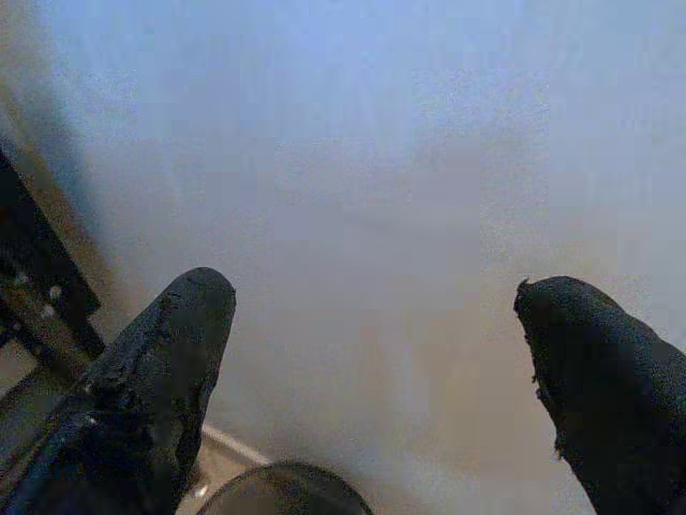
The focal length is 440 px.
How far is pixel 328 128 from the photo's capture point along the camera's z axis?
0.768 feet

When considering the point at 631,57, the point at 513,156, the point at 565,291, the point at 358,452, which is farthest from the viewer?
the point at 358,452

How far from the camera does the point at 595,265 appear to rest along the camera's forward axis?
212mm

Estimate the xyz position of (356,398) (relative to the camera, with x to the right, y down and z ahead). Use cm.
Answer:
(1.3, 14.6, 43.4)

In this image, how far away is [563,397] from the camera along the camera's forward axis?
0.274 feet

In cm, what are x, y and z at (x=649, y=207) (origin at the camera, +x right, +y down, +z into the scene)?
(13.0, -1.9, 18.3)

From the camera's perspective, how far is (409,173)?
22.9cm

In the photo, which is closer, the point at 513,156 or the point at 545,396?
the point at 545,396

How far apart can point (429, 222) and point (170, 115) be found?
0.181 meters

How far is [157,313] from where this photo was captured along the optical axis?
0.075m

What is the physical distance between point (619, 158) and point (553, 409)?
13.4 cm

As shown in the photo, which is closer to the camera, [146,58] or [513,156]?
[513,156]

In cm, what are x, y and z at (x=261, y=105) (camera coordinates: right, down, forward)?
(-4.6, -8.3, 24.5)

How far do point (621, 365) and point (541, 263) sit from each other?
6.58 inches

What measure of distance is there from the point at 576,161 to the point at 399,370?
228 mm

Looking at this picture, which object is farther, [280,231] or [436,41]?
[280,231]

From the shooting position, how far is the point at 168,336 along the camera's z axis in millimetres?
72

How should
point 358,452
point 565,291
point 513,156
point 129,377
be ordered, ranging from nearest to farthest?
1. point 129,377
2. point 565,291
3. point 513,156
4. point 358,452

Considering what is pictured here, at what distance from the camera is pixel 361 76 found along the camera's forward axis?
0.677ft

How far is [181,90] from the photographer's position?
0.866 feet

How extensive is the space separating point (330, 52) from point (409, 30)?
0.134ft

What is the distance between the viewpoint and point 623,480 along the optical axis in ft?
0.219

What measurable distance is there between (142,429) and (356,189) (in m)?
0.206
